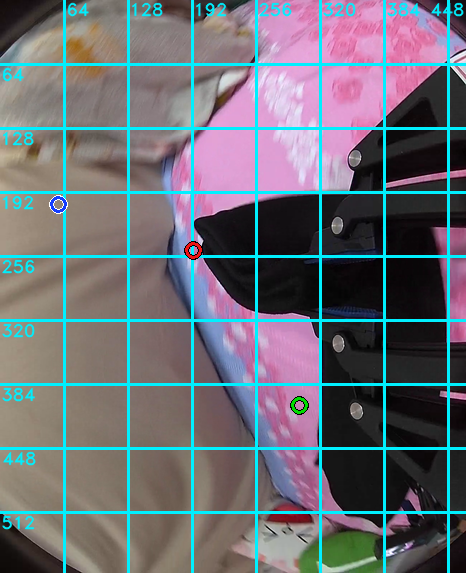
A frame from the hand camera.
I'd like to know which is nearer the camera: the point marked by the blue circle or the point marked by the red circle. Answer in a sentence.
Comparing the point marked by the blue circle and the point marked by the red circle, the smaller distance from the camera belongs to the point marked by the blue circle.
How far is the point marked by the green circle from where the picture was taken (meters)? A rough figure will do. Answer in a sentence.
The depth of the point marked by the green circle is 0.36 m.
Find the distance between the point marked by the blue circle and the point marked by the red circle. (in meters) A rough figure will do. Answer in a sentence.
Between the point marked by the blue circle and the point marked by the red circle, the distance is 0.29 m.
